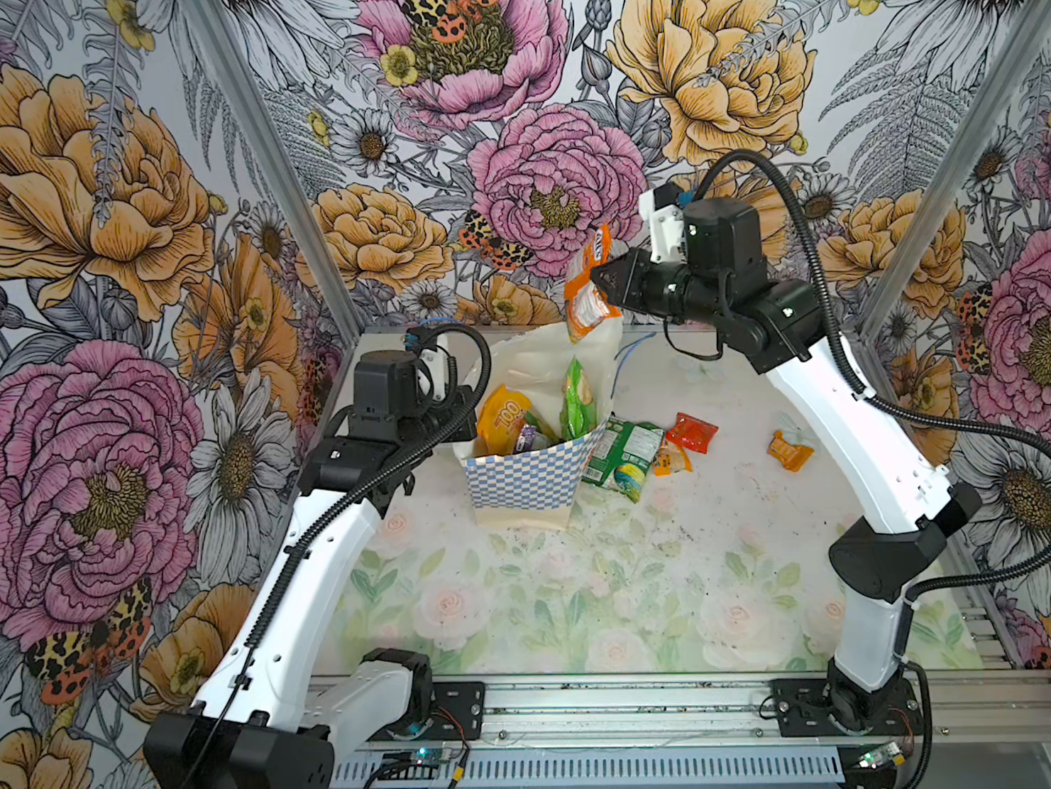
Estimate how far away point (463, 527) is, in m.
0.93
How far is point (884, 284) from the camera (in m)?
1.17
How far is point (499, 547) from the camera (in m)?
0.91
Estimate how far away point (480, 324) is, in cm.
125.8
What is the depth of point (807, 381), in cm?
47.9
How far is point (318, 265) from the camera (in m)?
1.08
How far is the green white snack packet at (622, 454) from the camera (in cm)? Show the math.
Edges: (607, 487), (636, 421)
Real span ≈ 13.4 cm
Span in the image = √((636 - 607)² + (487 - 421)²) = 72 px
Focal length ≈ 540 px
Distance from the camera = focal length · real span / span in the image = 540 · 13.4 / 72 = 100.5 cm
